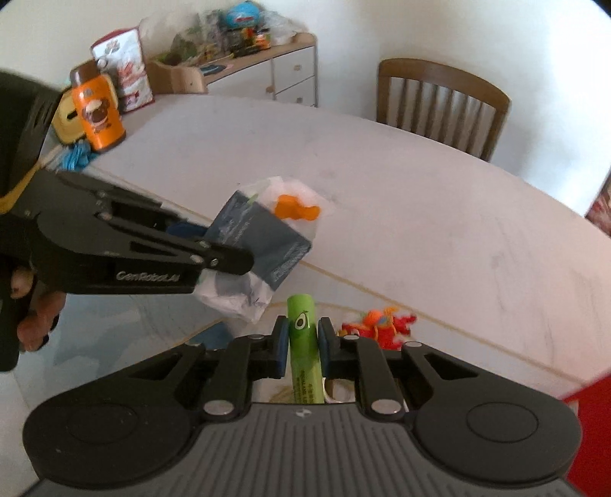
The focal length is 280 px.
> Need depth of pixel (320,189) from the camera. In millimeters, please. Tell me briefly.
Looks like 319 mm.
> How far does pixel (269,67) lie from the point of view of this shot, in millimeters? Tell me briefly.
763 mm.
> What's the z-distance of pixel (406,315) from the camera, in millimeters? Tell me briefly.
202 mm.
